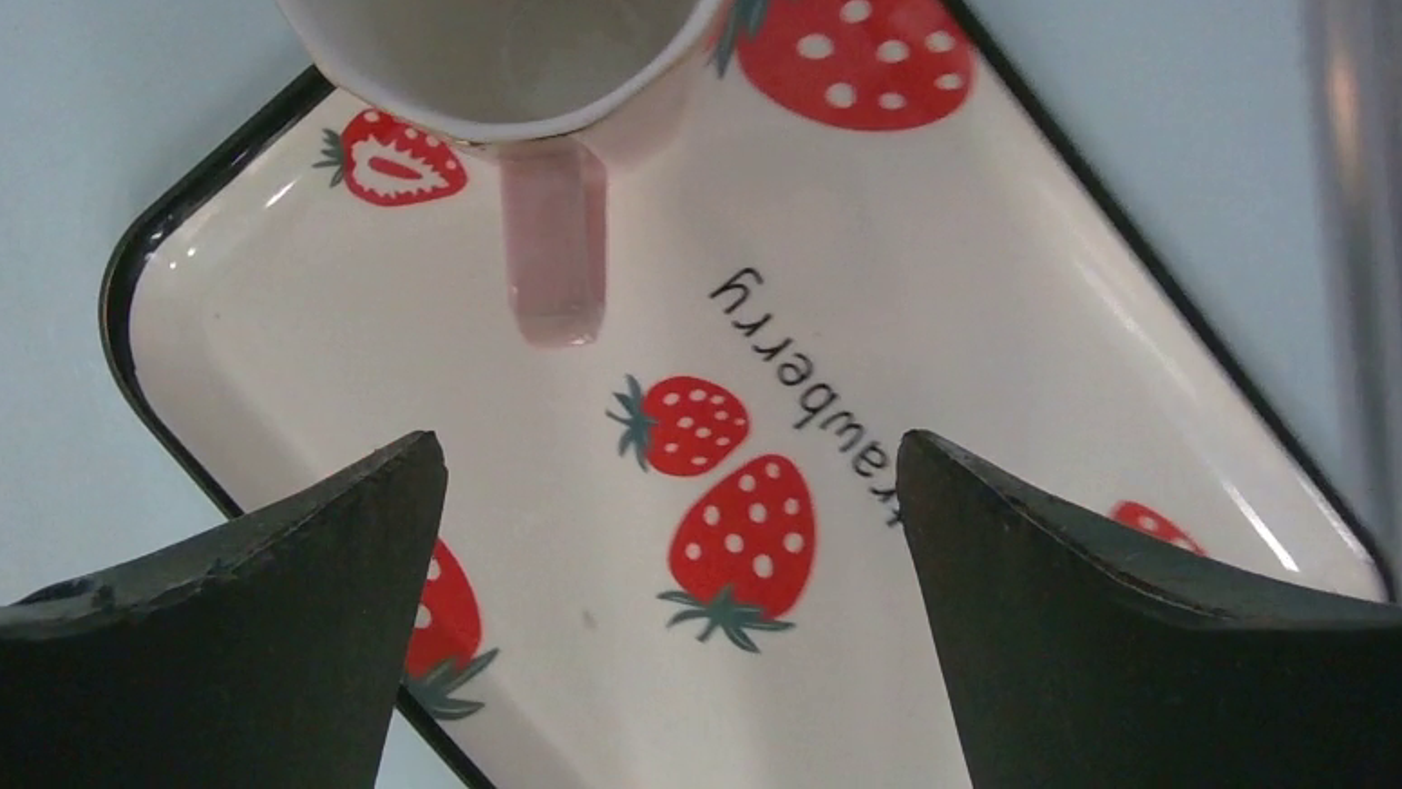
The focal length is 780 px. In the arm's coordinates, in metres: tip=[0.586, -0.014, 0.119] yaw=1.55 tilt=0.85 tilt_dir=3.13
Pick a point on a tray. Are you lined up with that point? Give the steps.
Tray: pixel (881, 283)
Where the gripper would land if it went straight down: (675, 400)
Gap right in the picture ~ 0.064 m
Gap up in the picture ~ 0.037 m
Picture right, in the arm's axes = (cos(yaw), sin(yaw)) = (cos(1.55), sin(1.55)) = (0.021, 1.000)
Picture up, in the arm's axes = (-sin(yaw), cos(yaw)) = (-1.000, 0.021)
Move = gap right * picture right + gap up * picture up = 0.064 * (0.021, 1.000) + 0.037 * (-1.000, 0.021) = (-0.036, 0.065) m
Goal = tip + move = (0.586, -0.014) + (-0.036, 0.065) = (0.550, 0.051) m
Distance to move = sqrt((-0.036)**2 + 0.065**2) = 0.074 m
Lined up (within 0.02 m)? 0.074 >= 0.02, so no
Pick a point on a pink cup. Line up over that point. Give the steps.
Pink cup: pixel (514, 29)
Where the gripper would land if it went straight down: (675, 400)
Gap right in the picture ~ -0.048 m
Gap up in the picture ~ 0.112 m
Picture right, in the arm's axes = (cos(yaw), sin(yaw)) = (cos(1.55), sin(1.55)) = (0.021, 1.000)
Picture up, in the arm's axes = (-sin(yaw), cos(yaw)) = (-1.000, 0.021)
Move = gap right * picture right + gap up * picture up = -0.048 * (0.021, 1.000) + 0.112 * (-1.000, 0.021) = (-0.113, -0.046) m
Goal = tip + move = (0.586, -0.014) + (-0.113, -0.046) = (0.473, -0.060) m
Distance to move = sqrt((-0.113)**2 + (-0.046)**2) = 0.122 m
Lined up already (within 0.02 m)? 0.122 >= 0.02, so no
